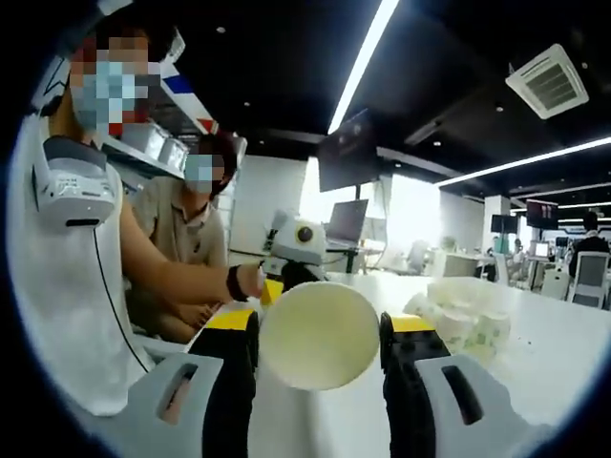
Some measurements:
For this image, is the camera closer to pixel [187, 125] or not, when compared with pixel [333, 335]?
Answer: nope
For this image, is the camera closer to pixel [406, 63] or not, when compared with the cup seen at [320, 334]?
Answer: nope
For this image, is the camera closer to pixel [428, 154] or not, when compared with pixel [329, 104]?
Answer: nope
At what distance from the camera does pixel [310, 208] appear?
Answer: 486 centimetres
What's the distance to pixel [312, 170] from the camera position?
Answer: 496 centimetres
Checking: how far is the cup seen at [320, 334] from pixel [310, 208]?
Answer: 478 centimetres
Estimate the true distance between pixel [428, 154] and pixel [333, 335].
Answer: 503 centimetres
